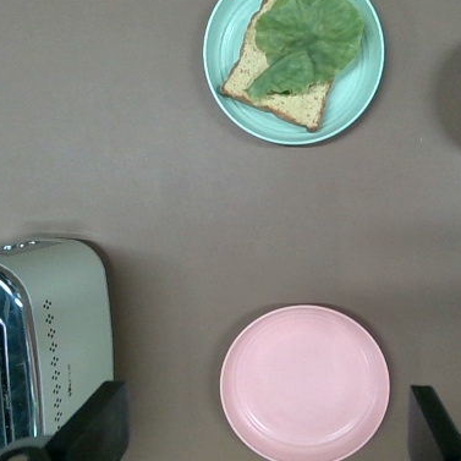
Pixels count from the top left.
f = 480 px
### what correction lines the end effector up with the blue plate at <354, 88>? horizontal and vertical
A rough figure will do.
Right 7 cm / up 19 cm

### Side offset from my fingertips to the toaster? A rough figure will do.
Left 23 cm

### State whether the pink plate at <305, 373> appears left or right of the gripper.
Right

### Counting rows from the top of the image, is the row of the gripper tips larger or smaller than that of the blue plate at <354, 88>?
Larger

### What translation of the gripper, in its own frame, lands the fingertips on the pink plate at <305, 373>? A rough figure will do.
Right 2 cm / down 14 cm / forward 39 cm

